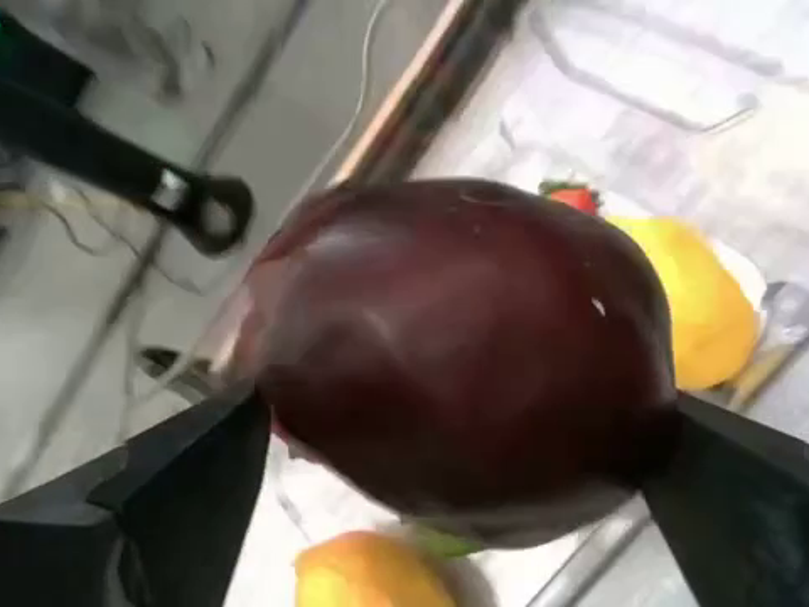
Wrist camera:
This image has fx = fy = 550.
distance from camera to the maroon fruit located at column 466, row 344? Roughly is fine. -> 0.08 meters
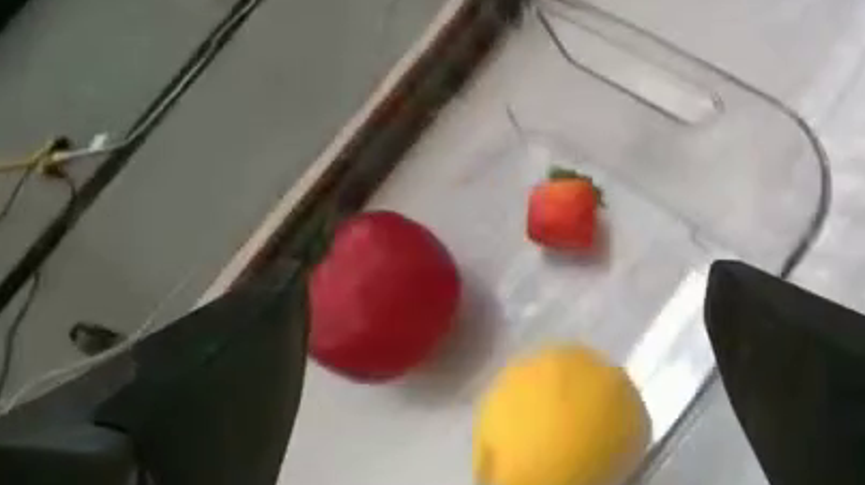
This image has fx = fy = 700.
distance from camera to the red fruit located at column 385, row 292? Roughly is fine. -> 0.29 meters
